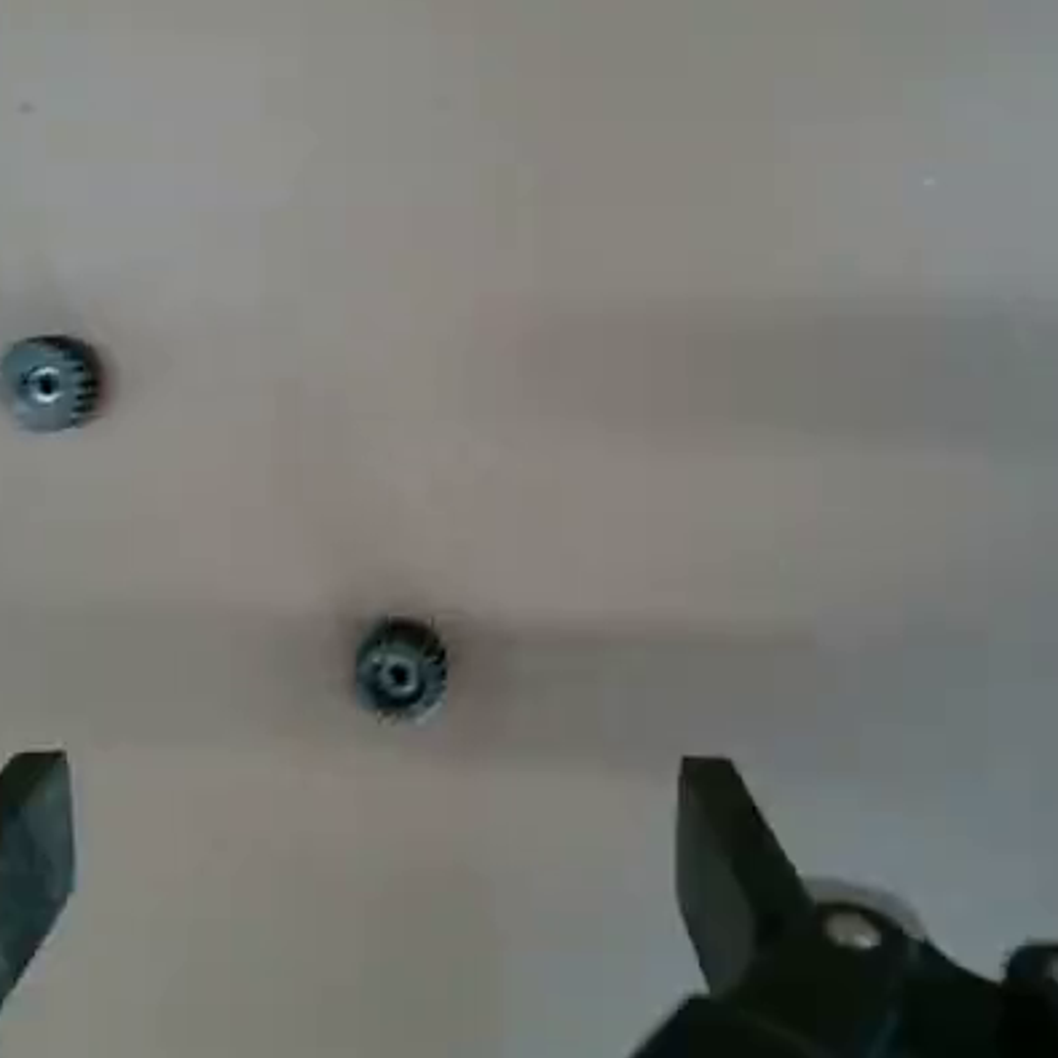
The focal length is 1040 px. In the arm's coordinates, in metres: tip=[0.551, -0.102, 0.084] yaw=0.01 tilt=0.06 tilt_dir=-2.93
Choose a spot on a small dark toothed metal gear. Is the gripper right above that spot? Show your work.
Small dark toothed metal gear: at (397, 660)
Where the gripper would land: (431, 598)
Offset right in the image: about -0.007 m
Offset up in the image: about -0.012 m
Image right, in the arm's axes = (cos(yaw), sin(yaw)) = (cos(0.01), sin(0.01)) = (1.000, 0.010)
Image up, in the arm's axes = (-sin(yaw), cos(yaw)) = (-0.010, 1.000)
Move = offset right * image right + offset up * image up = -0.007 * (1.000, 0.010) + (-0.012) * (-0.010, 1.000) = (-0.007, -0.012) m
Goal = tip + move = (0.551, -0.102) + (-0.007, -0.012) = (0.544, -0.114) m
Distance to move = sqrt((-0.007)^2 + (-0.012)^2) = 0.014 m
Lined up (within 0.02 m)? 0.014 < 0.02, so yes
